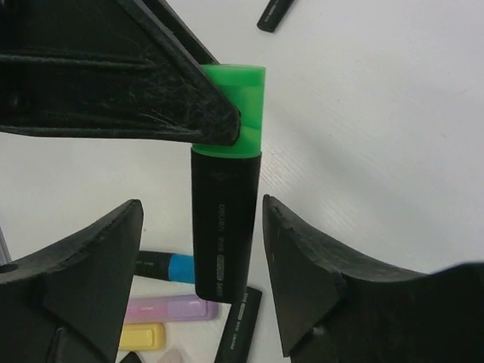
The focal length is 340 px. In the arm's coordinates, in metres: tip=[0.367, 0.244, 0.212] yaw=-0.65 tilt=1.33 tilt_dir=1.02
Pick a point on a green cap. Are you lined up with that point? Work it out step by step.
Green cap: at (241, 82)
Spot straight below the gripper: (201, 204)
Error right in the picture ≈ 0.033 m
Error up in the picture ≈ 0.028 m
Picture right, in the arm's axes = (cos(yaw), sin(yaw)) = (cos(-0.65), sin(-0.65)) = (0.796, -0.605)
Picture up, in the arm's axes = (-sin(yaw), cos(yaw)) = (0.605, 0.796)
Move = error right · picture right + error up · picture up = 0.033 · (0.796, -0.605) + 0.028 · (0.605, 0.796) = (0.043, 0.002) m
Goal = tip + move = (0.367, 0.244) + (0.043, 0.002) = (0.410, 0.246) m
Length of the move = √(0.043² + 0.002²) = 0.043 m
Lined up (within 0.02 m)? 0.043 ≥ 0.02, so no
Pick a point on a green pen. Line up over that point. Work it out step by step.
Green pen: at (224, 171)
Spot straight below the gripper: (201, 204)
Error right in the picture ≈ 0.020 m
Error up in the picture ≈ 0.003 m
Picture right, in the arm's axes = (cos(yaw), sin(yaw)) = (cos(-0.65), sin(-0.65)) = (0.796, -0.605)
Picture up, in the arm's axes = (-sin(yaw), cos(yaw)) = (0.605, 0.796)
Move = error right · picture right + error up · picture up = 0.020 · (0.796, -0.605) + 0.003 · (0.605, 0.796) = (0.018, -0.010) m
Goal = tip + move = (0.367, 0.244) + (0.018, -0.010) = (0.385, 0.234) m
Length of the move = √(0.018² + (-0.010)²) = 0.021 m
Lined up already (within 0.02 m)? 0.021 ≥ 0.02, so no
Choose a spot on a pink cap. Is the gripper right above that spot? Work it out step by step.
Pink cap: at (184, 308)
Spot straight below the gripper: (201, 204)
Error right in the picture ≈ -0.095 m
Error up in the picture ≈ -0.038 m
Picture right, in the arm's axes = (cos(yaw), sin(yaw)) = (cos(-0.65), sin(-0.65)) = (0.796, -0.605)
Picture up, in the arm's axes = (-sin(yaw), cos(yaw)) = (0.605, 0.796)
Move = error right · picture right + error up · picture up = -0.095 · (0.796, -0.605) + (-0.038) · (0.605, 0.796) = (-0.099, 0.027) m
Goal = tip + move = (0.367, 0.244) + (-0.099, 0.027) = (0.268, 0.271) m
Length of the move = √((-0.099)² + 0.027²) = 0.103 m
Lined up (within 0.02 m)? 0.103 ≥ 0.02, so no
